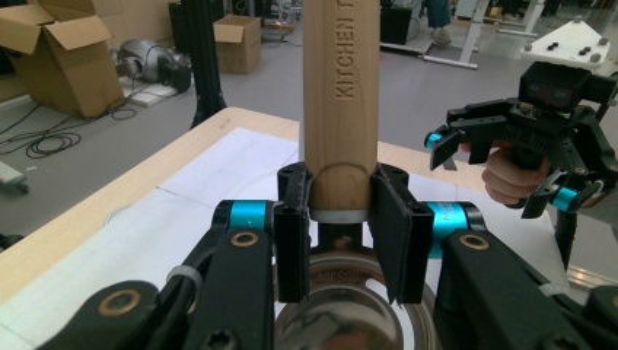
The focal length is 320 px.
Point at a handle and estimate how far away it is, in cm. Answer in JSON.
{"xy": [340, 94], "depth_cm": 8.4}
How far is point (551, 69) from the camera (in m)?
0.261
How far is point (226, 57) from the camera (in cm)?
243.8
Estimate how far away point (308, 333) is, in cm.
8.7
